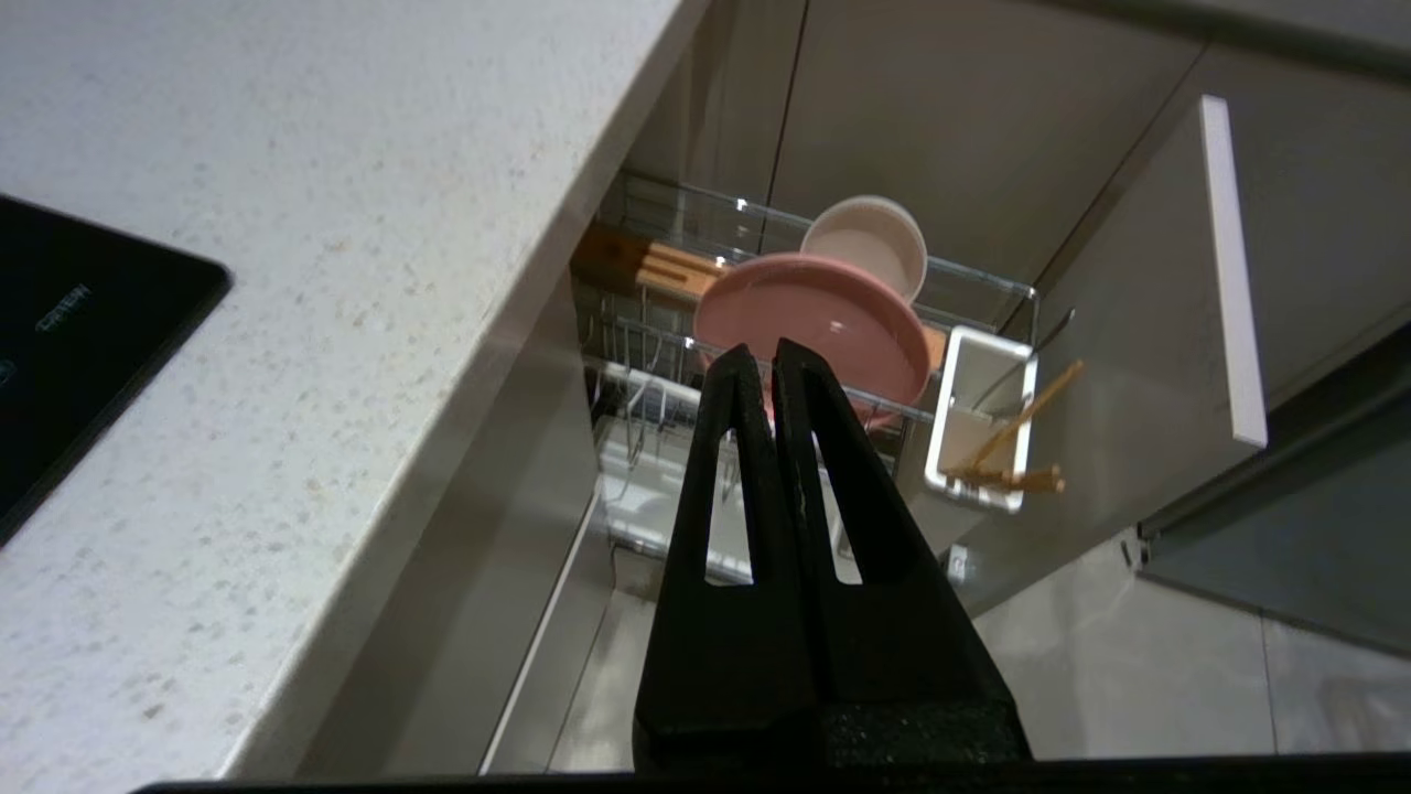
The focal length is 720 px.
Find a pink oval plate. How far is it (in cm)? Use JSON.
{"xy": [796, 296], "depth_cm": 59.5}
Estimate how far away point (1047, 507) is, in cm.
55.9
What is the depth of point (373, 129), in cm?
27.4
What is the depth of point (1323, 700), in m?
1.089
